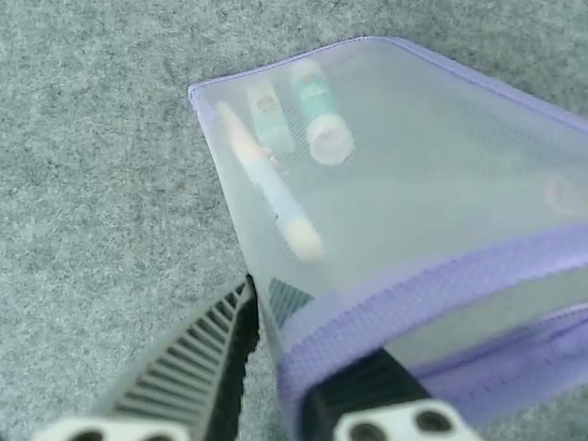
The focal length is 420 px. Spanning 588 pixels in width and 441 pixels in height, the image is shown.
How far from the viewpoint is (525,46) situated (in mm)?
263

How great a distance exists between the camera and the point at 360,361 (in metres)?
0.092

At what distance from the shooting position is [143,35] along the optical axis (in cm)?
25.6

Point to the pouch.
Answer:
(417, 182)

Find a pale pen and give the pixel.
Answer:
[267,182]

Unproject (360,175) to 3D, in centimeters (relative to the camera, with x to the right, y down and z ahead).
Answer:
(2.7, -1.8, 17.1)

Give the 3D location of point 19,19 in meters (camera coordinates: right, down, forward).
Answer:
(-0.166, -0.121, 0.254)

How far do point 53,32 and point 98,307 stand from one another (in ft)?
0.549

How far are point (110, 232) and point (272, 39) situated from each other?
0.153 meters

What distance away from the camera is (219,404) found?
0.274 ft

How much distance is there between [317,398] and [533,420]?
24.9 cm

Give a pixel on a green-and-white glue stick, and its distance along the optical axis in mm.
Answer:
(319,116), 206 mm

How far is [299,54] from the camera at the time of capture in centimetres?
25.8

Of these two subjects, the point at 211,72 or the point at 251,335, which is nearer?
the point at 251,335

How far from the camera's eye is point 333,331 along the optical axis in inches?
3.46

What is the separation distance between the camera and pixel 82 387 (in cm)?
25.7

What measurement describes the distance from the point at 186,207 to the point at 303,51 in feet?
0.391

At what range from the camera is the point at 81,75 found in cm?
25.5

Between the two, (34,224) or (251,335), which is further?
(34,224)
